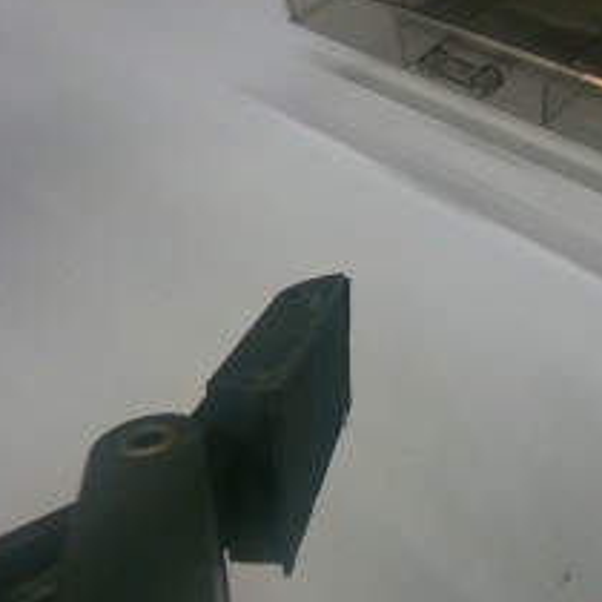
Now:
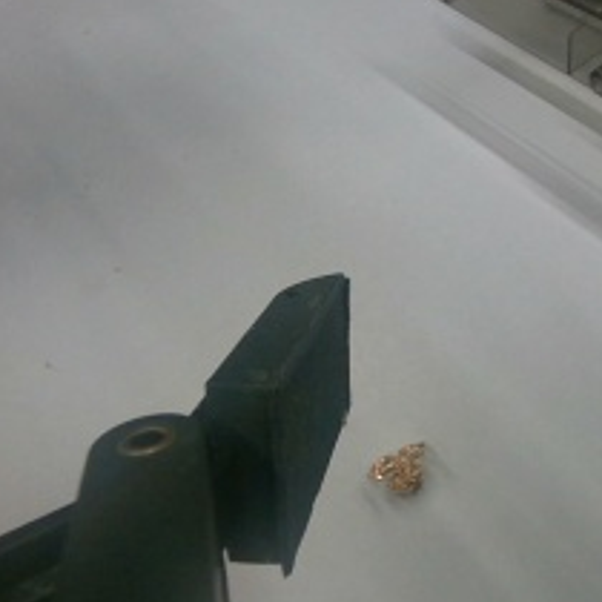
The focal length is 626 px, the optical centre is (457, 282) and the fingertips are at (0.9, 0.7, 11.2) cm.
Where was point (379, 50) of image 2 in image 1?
[242, 73]
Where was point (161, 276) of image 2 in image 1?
[33, 290]
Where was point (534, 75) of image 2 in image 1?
[386, 81]
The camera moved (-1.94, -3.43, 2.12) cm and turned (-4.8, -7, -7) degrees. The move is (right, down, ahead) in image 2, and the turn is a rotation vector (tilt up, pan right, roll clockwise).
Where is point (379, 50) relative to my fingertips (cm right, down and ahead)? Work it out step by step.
Match in image 1: (242, 73)
Lens distortion: small
With the camera's turn undone = (242, 73) rotated by (4.8, 7, 7) degrees = (349, 0)
Shift in y = 0 - 50 = -50 px
Pixels from centre = 0 - 282 = -282 px
Depth = (focal length × move down - pixels from centre × move ahead) / shift = (626 × (-3.43) - (-282) × 2.12) / (-50) = (-2147.18 - (-597.84)) / (-50) = -1549.34 / (-50) = 31.0 cm
Right of the camera = (x - centre x) × depth / focal length = (379 - 457) × 31.0 / 626 = -3.9 cm
Down from the camera = (y - centre y) × depth / focal length = (50 - 282) × 31.0 / 626 = -11.5 cm
From the fingertips = (right, down, depth) - fingertips = (-3.9, -11.5, 31.0) - (0.9, 0.7, 11.2) = (-4.8, -12.2, 19.8) cm
Between the fingers? no
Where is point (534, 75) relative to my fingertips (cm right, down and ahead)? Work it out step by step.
Match in image 1: (386, 81)
Lens distortion: small
With the camera's turn undone = (386, 81) rotated by (4.8, 7, 7) degrees = (491, 20)
Shift in y = 20 - 75 = -55 px
Pixels from centre = 20 - 282 = -262 px
Depth = (focal length × move down - pixels from centre × move ahead) / shift = (626 × (-3.43) - (-262) × 2.12) / (-55) = (-2147.18 - (-555.44)) / (-55) = -1591.74 / (-55) = 28.9 cm
Right of the camera = (x - centre x) × depth / focal length = (534 - 457) × 28.9 / 626 = 3.6 cm
Down from the camera = (y - centre y) × depth / focal length = (75 - 282) × 28.9 / 626 = -9.6 cm
From the fingertips = (right, down, depth) - fingertips = (3.6, -9.6, 28.9) - (0.9, 0.7, 11.2) = (2.7, -10.3, 17.7) cm
Between the fingers? no
